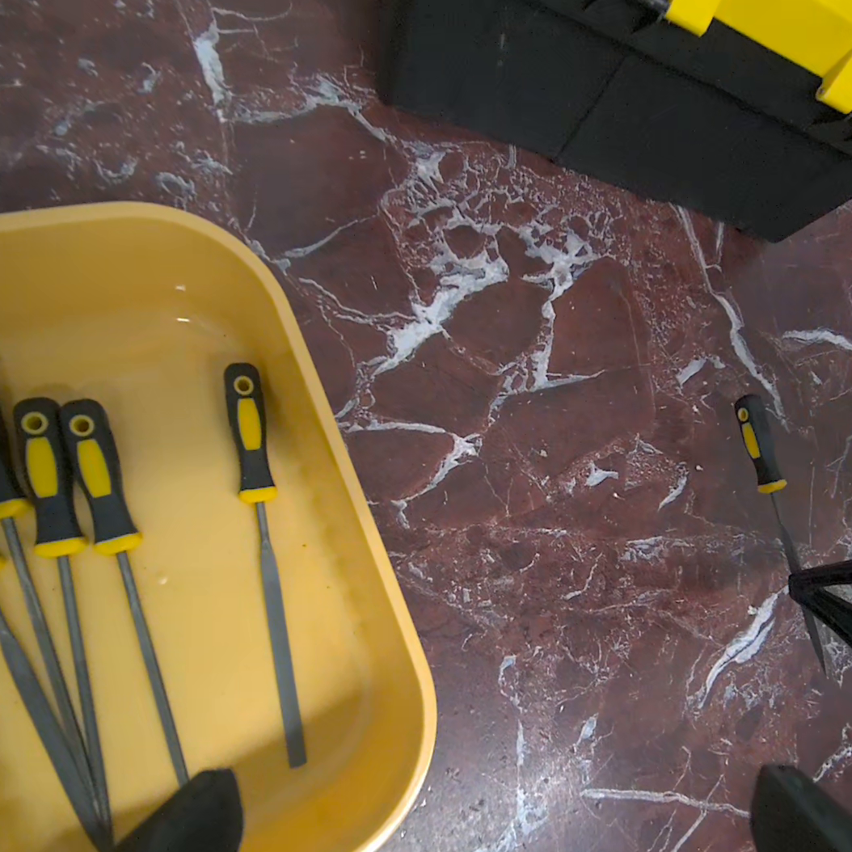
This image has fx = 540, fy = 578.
<question>How far ahead of your fingertips is the thin grey shaft at pixel (132, 594), counting only the way the gripper faces?</question>
<answer>13 centimetres.</answer>
<question>Which side would I find the thin grey shaft at pixel (132, 594) on relative to my fingers, left or right?</question>
<answer>Left.</answer>
